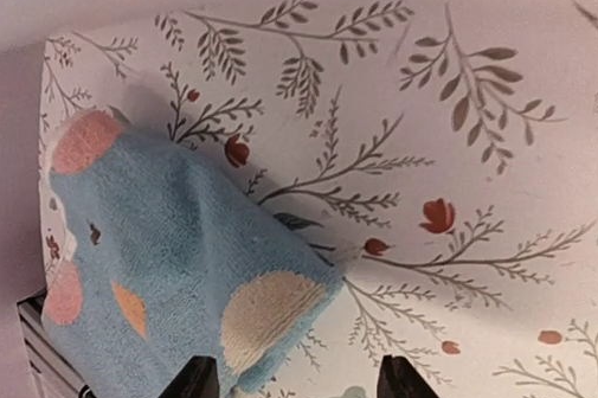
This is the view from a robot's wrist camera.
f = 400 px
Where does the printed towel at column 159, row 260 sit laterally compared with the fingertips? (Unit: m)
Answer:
Left by 0.053 meters.
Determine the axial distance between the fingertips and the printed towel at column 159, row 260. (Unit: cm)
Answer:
About 5.3 centimeters.
